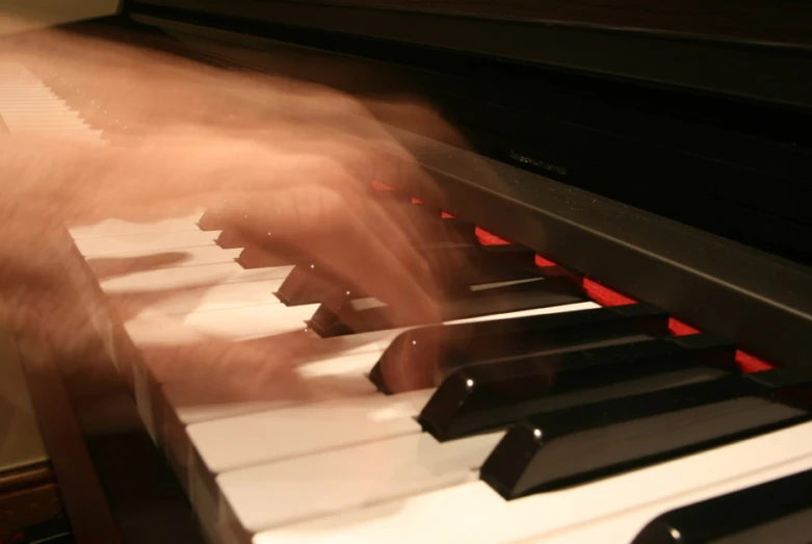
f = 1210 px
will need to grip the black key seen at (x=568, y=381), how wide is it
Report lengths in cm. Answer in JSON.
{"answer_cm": 1.3}
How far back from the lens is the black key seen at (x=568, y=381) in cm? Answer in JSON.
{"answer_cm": 28.1}
